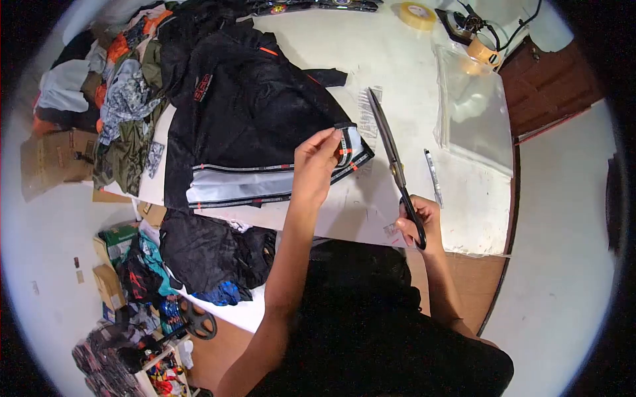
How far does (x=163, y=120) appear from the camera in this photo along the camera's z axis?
50.8cm

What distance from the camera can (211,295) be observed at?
1.144m

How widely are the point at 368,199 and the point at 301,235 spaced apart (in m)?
0.185

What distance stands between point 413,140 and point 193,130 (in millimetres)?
579

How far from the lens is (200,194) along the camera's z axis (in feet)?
1.532

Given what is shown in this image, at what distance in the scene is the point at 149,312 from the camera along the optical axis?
3.853 ft

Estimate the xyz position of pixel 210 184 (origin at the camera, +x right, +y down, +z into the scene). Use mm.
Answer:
(-247, -53, 456)

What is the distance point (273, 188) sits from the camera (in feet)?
1.489

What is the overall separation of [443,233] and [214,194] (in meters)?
0.559

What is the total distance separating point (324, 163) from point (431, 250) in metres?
0.217

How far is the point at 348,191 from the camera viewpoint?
1.443 ft

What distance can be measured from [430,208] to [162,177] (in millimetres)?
687

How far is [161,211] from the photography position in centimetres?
114.4

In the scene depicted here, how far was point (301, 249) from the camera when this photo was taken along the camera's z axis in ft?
1.097

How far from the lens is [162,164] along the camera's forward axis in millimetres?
502

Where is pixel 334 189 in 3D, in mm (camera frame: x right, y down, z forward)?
(52, -35, 445)

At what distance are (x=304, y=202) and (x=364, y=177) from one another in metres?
0.194

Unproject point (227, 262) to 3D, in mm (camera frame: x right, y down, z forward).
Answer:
(-514, 350, 1148)
